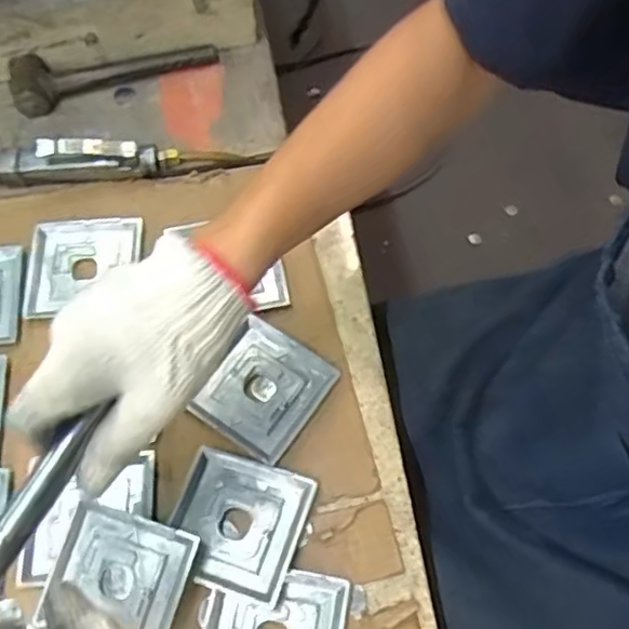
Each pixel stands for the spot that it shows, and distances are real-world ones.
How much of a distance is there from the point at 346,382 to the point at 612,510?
0.654 feet

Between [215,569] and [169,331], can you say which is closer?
[169,331]

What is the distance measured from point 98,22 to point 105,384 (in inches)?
16.56

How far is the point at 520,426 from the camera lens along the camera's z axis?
496 millimetres

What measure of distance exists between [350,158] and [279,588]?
0.913 feet

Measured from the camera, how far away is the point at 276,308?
20.66 inches

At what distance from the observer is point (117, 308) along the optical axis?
1.103 ft

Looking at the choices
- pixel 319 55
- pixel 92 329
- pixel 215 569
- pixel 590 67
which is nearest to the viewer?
pixel 92 329

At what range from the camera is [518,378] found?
1.698 ft

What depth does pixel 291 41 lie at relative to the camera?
0.93 metres

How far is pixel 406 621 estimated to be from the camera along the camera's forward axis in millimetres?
421

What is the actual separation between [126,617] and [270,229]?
0.867 ft

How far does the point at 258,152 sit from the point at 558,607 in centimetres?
43.5

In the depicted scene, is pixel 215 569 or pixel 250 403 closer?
pixel 215 569

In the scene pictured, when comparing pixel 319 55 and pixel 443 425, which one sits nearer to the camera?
pixel 443 425

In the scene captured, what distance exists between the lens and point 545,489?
467 millimetres

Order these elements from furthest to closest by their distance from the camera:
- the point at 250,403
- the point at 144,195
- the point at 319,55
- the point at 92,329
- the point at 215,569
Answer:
1. the point at 319,55
2. the point at 144,195
3. the point at 250,403
4. the point at 215,569
5. the point at 92,329

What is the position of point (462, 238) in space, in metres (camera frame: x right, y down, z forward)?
(0.294, -0.149, 1.356)

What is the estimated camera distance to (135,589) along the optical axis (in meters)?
0.42

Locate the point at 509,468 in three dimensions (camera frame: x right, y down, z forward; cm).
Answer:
(14.4, 11.4, 48.7)

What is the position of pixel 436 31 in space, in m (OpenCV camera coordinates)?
(0.073, -0.169, 0.418)

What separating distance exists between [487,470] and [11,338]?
386mm

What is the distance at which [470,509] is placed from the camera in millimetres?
490
